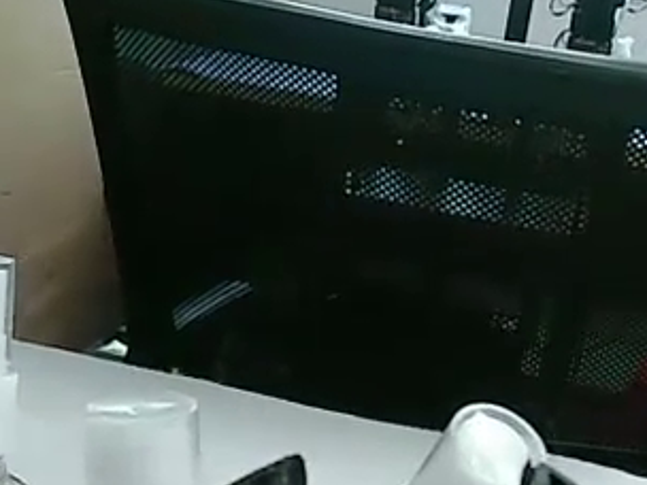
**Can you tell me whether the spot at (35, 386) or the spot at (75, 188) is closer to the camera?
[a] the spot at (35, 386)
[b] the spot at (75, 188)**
a

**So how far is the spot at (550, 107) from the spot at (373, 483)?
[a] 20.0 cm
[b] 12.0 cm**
a

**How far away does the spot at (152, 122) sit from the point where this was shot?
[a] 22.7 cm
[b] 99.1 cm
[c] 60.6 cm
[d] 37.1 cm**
c

